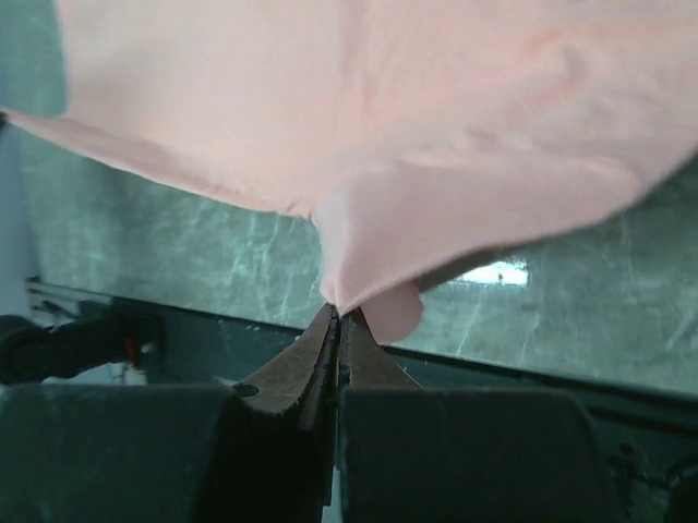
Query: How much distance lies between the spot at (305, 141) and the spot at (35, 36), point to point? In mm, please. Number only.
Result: 472
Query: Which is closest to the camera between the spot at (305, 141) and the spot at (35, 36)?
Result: spot at (305, 141)
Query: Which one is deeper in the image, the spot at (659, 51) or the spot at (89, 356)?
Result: spot at (89, 356)
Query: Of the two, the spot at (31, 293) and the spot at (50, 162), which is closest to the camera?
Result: spot at (50, 162)
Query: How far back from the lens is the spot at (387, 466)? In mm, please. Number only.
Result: 30
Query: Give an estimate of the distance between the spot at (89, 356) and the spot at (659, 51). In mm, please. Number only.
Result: 580
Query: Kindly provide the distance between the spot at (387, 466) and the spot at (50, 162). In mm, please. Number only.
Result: 717
